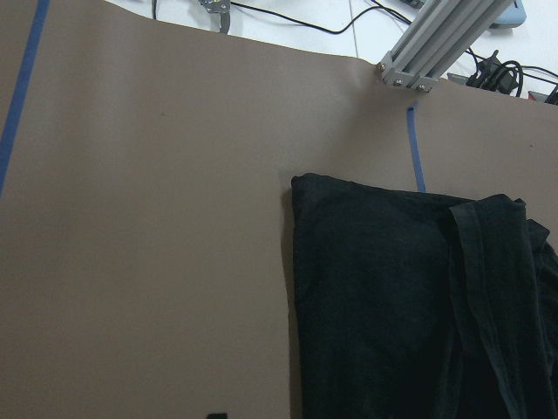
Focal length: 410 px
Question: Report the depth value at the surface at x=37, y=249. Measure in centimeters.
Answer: Close to 30.9 centimeters.

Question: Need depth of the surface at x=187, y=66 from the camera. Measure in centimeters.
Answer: It's 41.4 centimeters away.

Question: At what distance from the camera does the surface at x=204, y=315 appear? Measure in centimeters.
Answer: 32.7 centimeters from the camera.

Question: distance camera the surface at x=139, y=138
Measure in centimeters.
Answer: Roughly 36.9 centimeters.

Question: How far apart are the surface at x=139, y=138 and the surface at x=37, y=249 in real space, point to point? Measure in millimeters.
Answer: Approximately 127 millimeters.

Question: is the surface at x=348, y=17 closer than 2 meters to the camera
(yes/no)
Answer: Yes.

